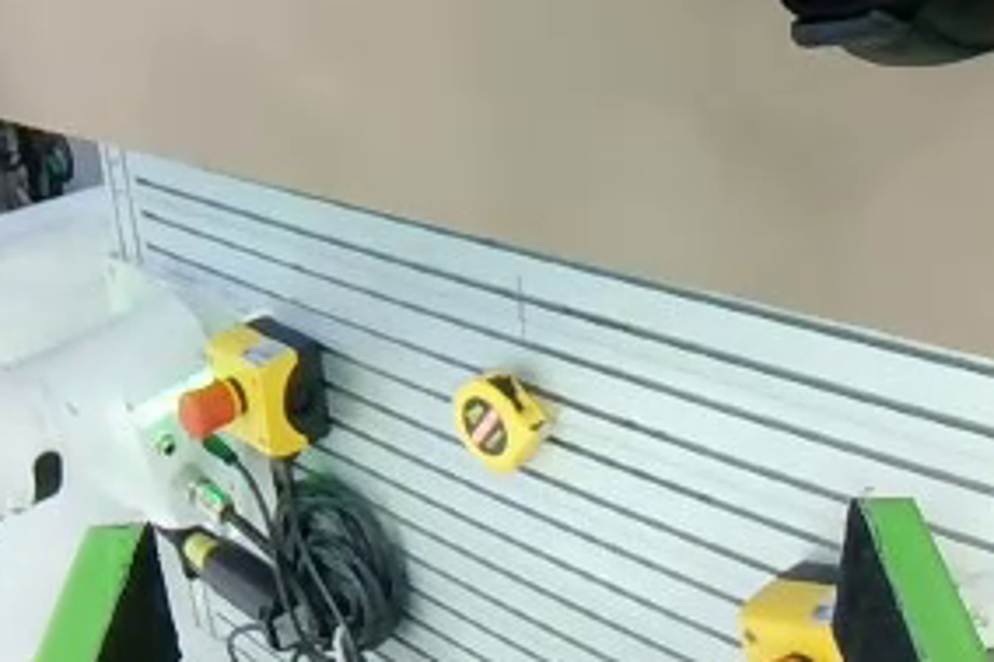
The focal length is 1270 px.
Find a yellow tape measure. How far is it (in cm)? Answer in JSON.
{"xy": [495, 411], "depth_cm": 75.8}
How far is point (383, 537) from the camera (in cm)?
93.4
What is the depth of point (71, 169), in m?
3.08
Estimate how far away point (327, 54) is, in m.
0.59
